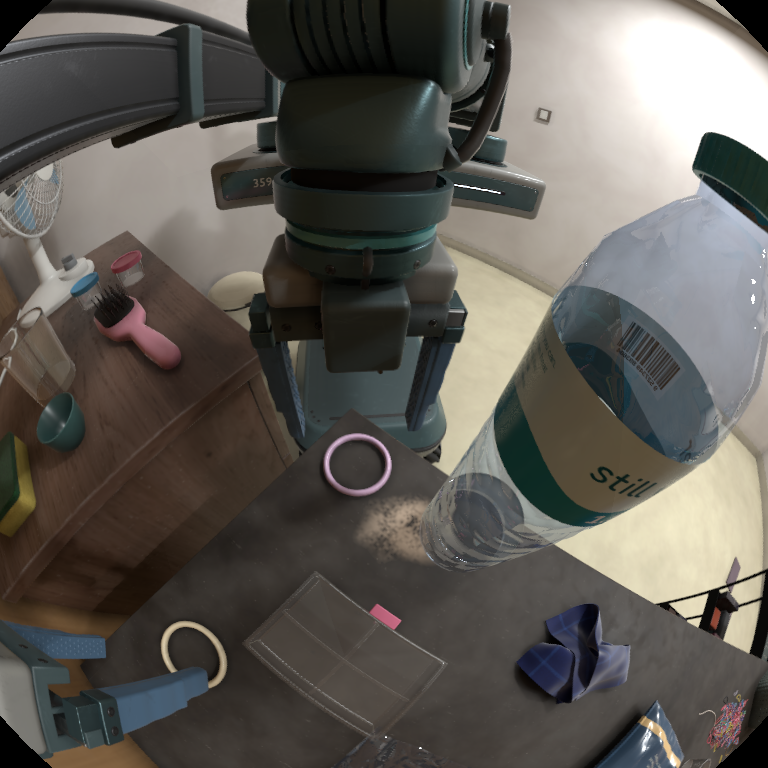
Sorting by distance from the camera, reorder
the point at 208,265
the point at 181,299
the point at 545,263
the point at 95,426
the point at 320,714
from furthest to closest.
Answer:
1. the point at 545,263
2. the point at 208,265
3. the point at 181,299
4. the point at 95,426
5. the point at 320,714

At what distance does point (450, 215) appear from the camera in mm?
2027

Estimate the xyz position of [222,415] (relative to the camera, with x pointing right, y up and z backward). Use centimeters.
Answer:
(-16.9, -3.3, -28.8)

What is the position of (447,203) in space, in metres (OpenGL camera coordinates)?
(0.022, 0.064, -0.094)

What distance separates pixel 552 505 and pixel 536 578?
220mm

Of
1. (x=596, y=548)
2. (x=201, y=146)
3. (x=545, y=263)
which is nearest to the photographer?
(x=201, y=146)

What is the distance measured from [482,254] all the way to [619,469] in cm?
233.2

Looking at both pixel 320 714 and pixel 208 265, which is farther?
pixel 208 265

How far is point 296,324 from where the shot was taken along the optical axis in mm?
130

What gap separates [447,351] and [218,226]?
121.4cm

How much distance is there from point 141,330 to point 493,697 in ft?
1.663

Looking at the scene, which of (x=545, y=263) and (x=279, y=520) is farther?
(x=545, y=263)

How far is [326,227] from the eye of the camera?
8.5 centimetres

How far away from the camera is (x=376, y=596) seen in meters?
0.219

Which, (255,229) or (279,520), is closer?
(279,520)

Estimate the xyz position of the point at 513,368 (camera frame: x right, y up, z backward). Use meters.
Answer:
(0.633, 0.076, -1.402)

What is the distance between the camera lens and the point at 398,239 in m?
0.095

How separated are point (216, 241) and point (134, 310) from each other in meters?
0.938

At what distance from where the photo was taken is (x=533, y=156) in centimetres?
137.5

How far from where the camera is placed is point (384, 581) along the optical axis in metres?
0.228

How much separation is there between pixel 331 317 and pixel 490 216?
87.56 inches

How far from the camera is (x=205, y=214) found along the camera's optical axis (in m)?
0.892

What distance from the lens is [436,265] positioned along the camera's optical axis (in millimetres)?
117
